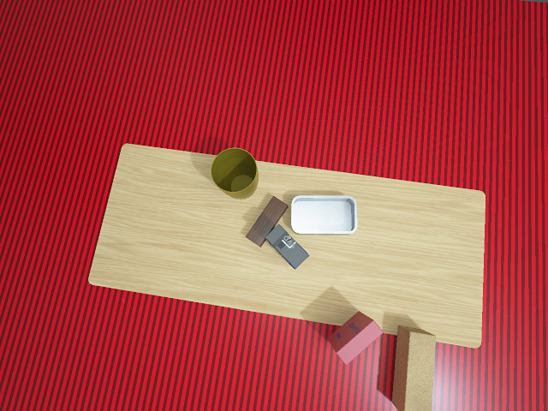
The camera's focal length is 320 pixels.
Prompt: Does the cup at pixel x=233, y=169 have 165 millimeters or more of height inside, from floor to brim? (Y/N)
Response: N.

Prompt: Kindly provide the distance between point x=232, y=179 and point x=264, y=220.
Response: About 99 millimeters.

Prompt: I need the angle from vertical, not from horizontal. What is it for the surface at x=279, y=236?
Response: About 90 degrees.

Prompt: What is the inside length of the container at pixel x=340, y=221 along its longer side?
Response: About 101 millimeters.

